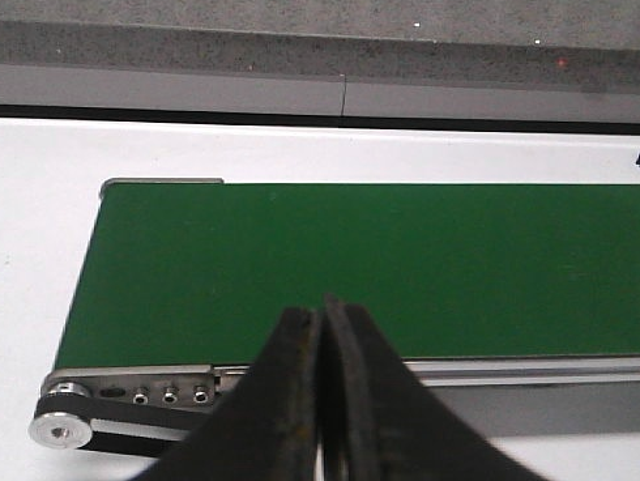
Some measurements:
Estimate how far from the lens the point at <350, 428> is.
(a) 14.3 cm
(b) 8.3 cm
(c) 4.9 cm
(b) 8.3 cm
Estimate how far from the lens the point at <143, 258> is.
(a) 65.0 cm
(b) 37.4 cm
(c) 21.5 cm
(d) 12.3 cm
(b) 37.4 cm
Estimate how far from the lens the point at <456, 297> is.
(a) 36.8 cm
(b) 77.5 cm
(a) 36.8 cm
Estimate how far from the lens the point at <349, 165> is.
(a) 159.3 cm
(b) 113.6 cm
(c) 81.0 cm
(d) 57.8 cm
(d) 57.8 cm
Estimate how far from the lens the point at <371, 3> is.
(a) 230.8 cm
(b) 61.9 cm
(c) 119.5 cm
(b) 61.9 cm
